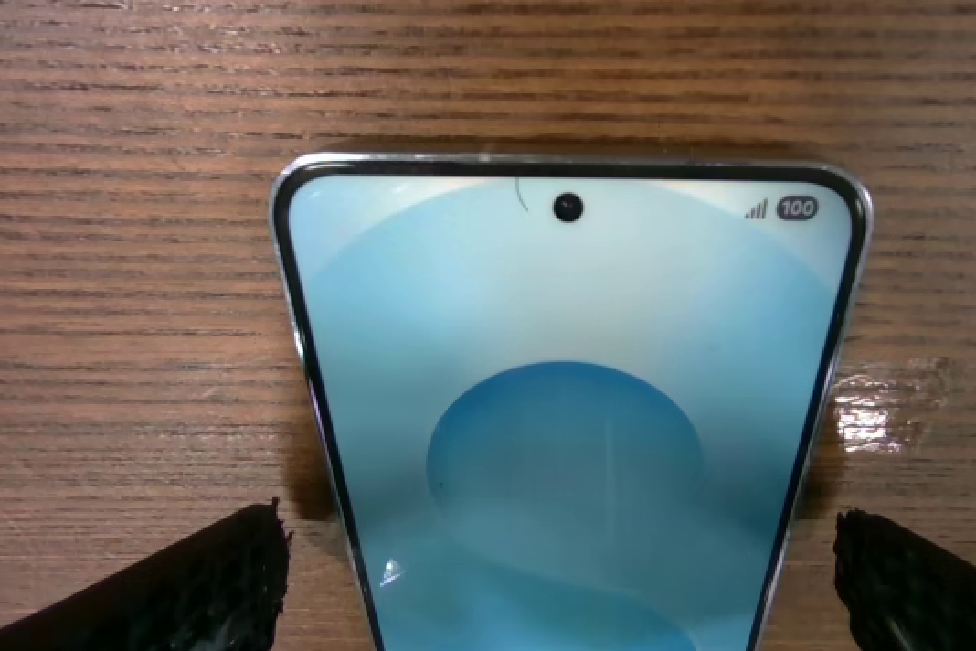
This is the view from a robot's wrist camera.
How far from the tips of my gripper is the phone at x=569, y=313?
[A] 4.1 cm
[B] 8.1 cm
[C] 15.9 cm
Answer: [A]
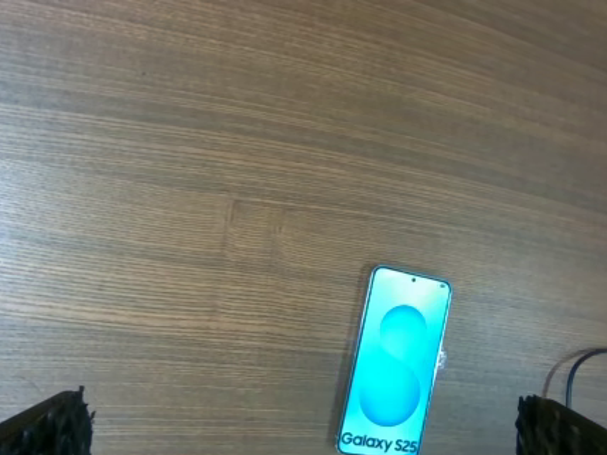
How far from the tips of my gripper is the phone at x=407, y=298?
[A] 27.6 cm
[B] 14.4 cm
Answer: [A]
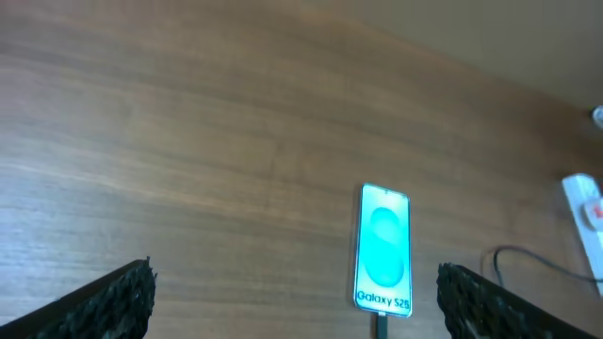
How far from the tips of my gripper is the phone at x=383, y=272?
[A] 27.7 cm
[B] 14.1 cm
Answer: [A]
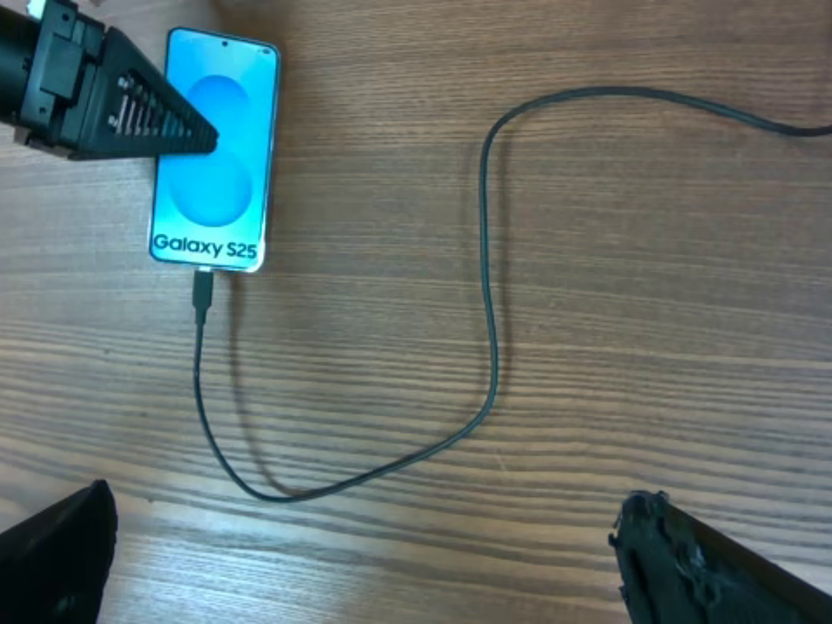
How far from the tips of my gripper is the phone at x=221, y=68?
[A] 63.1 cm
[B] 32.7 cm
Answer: [B]
